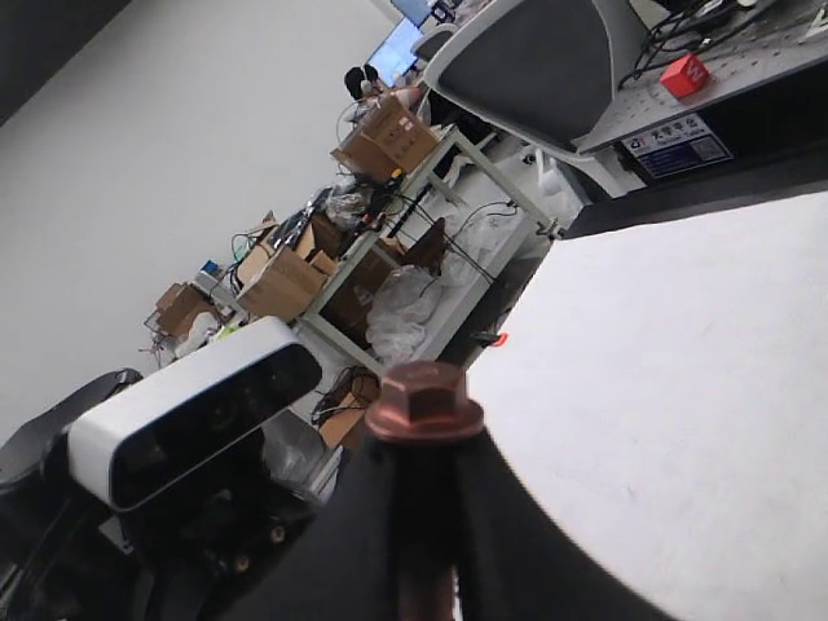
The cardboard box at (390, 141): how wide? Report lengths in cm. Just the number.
24.3
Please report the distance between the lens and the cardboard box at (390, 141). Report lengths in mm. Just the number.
2200
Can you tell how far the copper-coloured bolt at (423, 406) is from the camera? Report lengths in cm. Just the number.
10.0
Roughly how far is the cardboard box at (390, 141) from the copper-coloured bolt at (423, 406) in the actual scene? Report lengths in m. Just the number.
2.163
